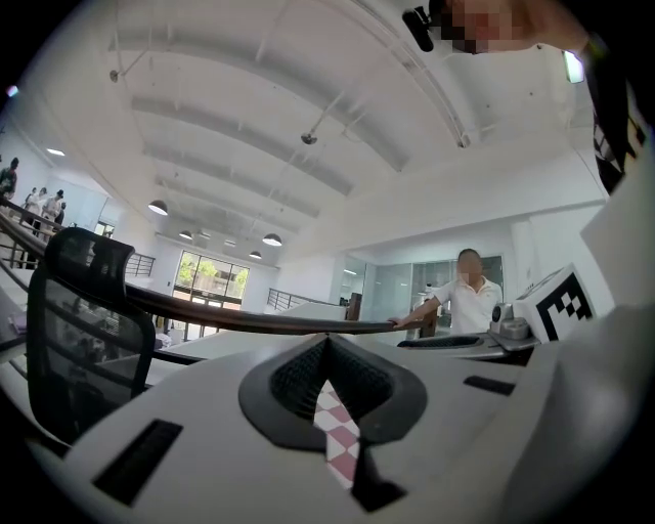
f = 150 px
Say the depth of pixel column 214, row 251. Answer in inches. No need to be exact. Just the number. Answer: 224
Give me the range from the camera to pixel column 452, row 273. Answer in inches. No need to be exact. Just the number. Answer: 126
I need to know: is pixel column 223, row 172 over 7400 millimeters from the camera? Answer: No
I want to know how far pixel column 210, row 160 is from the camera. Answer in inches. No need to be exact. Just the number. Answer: 121
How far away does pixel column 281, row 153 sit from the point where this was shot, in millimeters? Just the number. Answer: 2860
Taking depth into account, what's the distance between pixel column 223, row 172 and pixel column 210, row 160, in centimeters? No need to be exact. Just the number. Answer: 50
